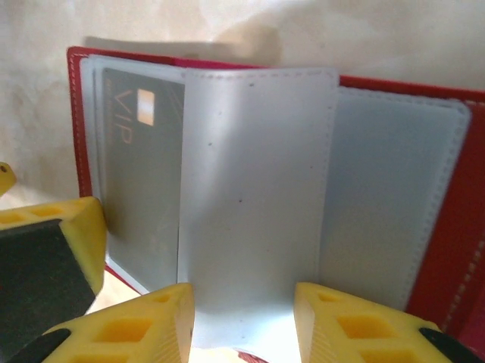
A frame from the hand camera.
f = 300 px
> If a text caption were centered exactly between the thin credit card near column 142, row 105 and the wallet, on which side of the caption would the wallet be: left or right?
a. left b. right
b
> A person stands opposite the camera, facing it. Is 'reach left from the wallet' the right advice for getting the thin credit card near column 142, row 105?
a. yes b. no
b
